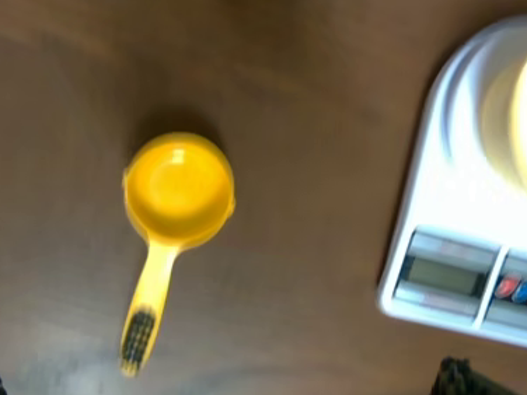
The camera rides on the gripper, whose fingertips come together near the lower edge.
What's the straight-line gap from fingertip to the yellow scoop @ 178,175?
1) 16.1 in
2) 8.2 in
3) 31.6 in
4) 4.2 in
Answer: 2) 8.2 in
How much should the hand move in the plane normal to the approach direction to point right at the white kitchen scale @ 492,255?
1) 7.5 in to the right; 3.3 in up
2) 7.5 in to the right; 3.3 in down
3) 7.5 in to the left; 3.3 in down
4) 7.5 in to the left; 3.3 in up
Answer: 2) 7.5 in to the right; 3.3 in down
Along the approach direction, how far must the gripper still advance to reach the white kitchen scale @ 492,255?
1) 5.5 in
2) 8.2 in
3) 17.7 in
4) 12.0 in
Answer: 2) 8.2 in
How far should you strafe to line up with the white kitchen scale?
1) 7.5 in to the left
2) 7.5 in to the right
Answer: 2) 7.5 in to the right
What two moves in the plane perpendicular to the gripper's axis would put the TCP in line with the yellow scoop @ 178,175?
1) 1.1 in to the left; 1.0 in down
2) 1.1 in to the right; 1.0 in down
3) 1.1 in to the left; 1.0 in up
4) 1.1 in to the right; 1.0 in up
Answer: 1) 1.1 in to the left; 1.0 in down
